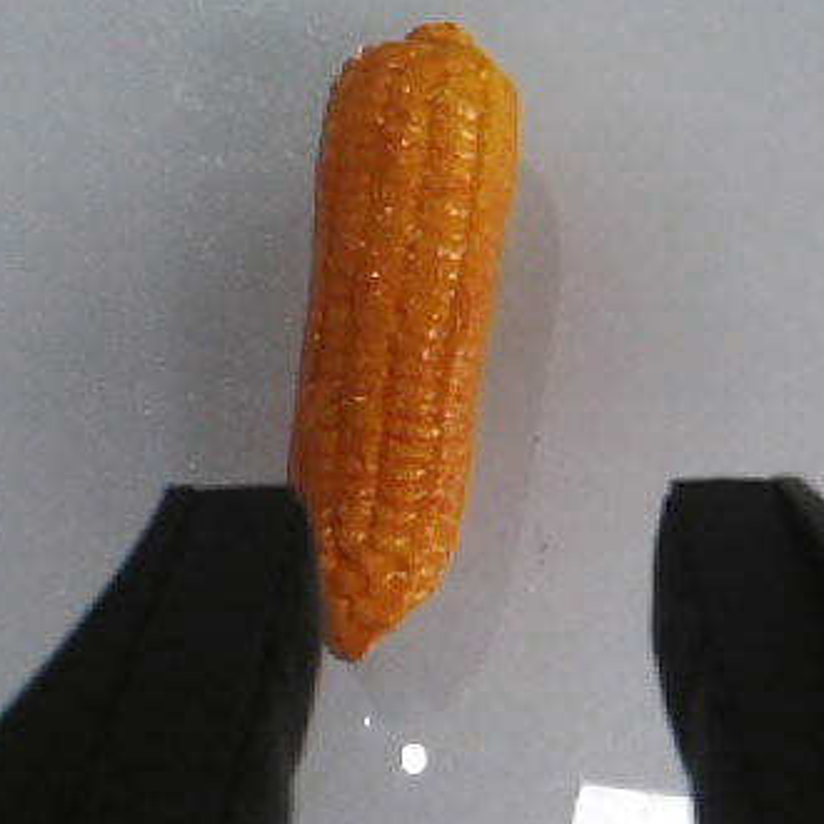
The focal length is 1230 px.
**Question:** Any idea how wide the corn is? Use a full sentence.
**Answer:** The breadth of the corn is about 3.8 cm.

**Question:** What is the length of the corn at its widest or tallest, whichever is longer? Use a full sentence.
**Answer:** The longest measurement of the corn is around 13.6 cm.

